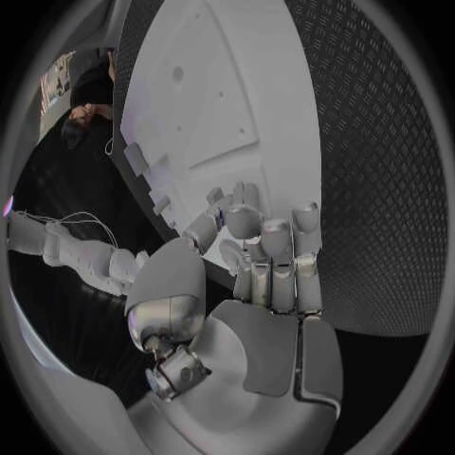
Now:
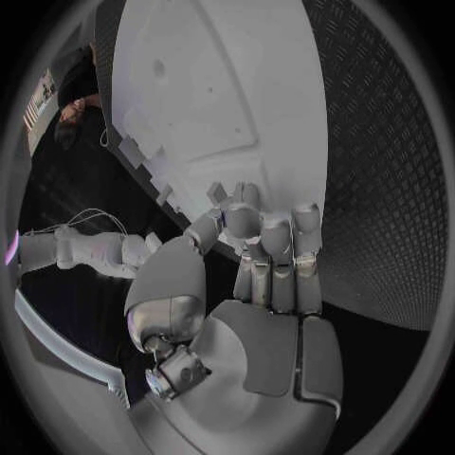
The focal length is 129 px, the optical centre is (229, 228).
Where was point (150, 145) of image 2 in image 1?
[155, 149]
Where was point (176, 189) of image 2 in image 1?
[174, 201]
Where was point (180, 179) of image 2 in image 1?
[179, 190]
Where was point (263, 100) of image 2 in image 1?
[264, 105]
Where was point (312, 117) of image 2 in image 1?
[305, 117]
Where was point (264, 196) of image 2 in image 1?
[263, 199]
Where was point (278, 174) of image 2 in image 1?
[276, 176]
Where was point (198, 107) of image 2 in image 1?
[207, 110]
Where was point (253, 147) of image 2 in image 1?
[254, 149]
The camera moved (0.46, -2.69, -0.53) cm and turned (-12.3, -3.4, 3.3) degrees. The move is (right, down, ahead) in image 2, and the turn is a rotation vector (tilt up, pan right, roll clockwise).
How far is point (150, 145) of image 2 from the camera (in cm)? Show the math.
In image 1: (155, 149)
Lens distortion: too large to triangulate
Estimated depth ≈ 15.7 cm
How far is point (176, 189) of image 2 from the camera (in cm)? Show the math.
In image 1: (174, 201)
Lens distortion: too large to triangulate
Estimated depth ≈ 23.2 cm
